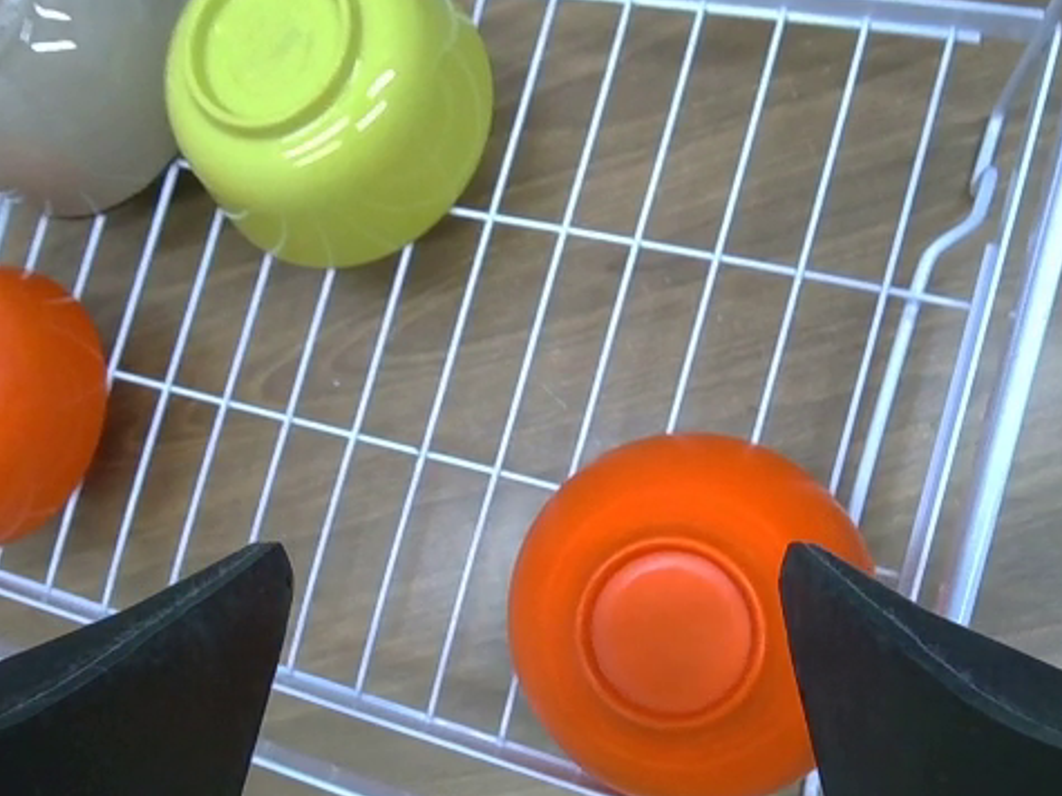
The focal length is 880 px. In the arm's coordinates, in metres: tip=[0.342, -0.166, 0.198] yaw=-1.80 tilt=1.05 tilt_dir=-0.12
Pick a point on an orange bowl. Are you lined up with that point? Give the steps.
Orange bowl: at (645, 602)
Where the gripper would land if it went straight down: (606, 575)
Gap right in the picture: about 0.010 m
Gap up in the picture: about -0.007 m
Picture right, in the arm's axes = (cos(yaw), sin(yaw)) = (cos(-1.80), sin(-1.80)) = (-0.227, -0.974)
Picture up, in the arm's axes = (-sin(yaw), cos(yaw)) = (0.974, -0.227)
Move = gap right * picture right + gap up * picture up = 0.010 * (-0.227, -0.974) + (-0.007) * (0.974, -0.227) = (-0.009, -0.008) m
New position = tip + move = (0.342, -0.166) + (-0.009, -0.008) = (0.333, -0.174) m
Length of the move = sqrt((-0.009)^2 + (-0.008)^2) = 0.012 m
Lined up (within 0.02 m)? 0.012 < 0.02, so yes
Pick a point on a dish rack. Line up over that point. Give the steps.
Dish rack: at (336, 372)
Where the gripper would land if it went straight down: (606, 575)
Gap right in the picture: about -0.127 m
Gap up in the picture: about 0.085 m
Picture right, in the arm's axes = (cos(yaw), sin(yaw)) = (cos(-1.80), sin(-1.80)) = (-0.227, -0.974)
Picture up, in the arm's axes = (-sin(yaw), cos(yaw)) = (0.974, -0.227)
Move = gap right * picture right + gap up * picture up = -0.127 * (-0.227, -0.974) + 0.085 * (0.974, -0.227) = (0.112, 0.104) m
New position = tip + move = (0.342, -0.166) + (0.112, 0.104) = (0.454, -0.062) m
Length of the move = sqrt(0.112^2 + 0.104^2) = 0.153 m
Lined up to begin with (within 0.02 m)? 0.153 >= 0.02, so no
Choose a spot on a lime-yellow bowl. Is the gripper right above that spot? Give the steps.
Lime-yellow bowl: at (327, 77)
Where the gripper would land if it went straight down: (606, 575)
Gap right in the picture: about -0.082 m
Gap up in the picture: about 0.149 m
Picture right, in the arm's axes = (cos(yaw), sin(yaw)) = (cos(-1.80), sin(-1.80)) = (-0.227, -0.974)
Picture up, in the arm's axes = (-sin(yaw), cos(yaw)) = (0.974, -0.227)
Move = gap right * picture right + gap up * picture up = -0.082 * (-0.227, -0.974) + 0.149 * (0.974, -0.227) = (0.164, 0.046) m
New position = tip + move = (0.342, -0.166) + (0.164, 0.046) = (0.506, -0.120) m
Length of the move = sqrt(0.164^2 + 0.046^2) = 0.170 m
Lined up (within 0.02 m)? 0.170 >= 0.02, so no
